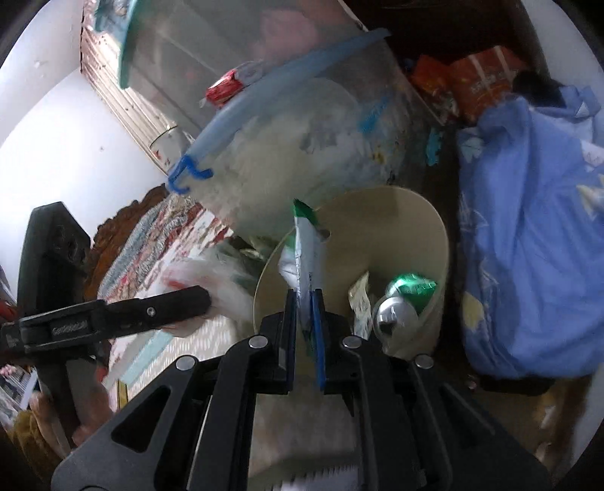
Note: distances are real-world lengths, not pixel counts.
[request] How far is the point at <407, 149> away from the point at <448, 95>?
[reply] 18.1 in
[request] For this image, determine the depth of the point at <407, 149>.
[reply] 16.7 in
[request] Let me know the depth of the point at <131, 306>.
[reply] 3.7 in
[request] distance camera the point at <448, 95>
[reply] 22.5 in
[request] what is distance between the point at <150, 193> and the point at <439, 182>
[reply] 101.2 in
[request] Along the viewing direction, how far away is the point at <150, 193>?
[reply] 82.6 in
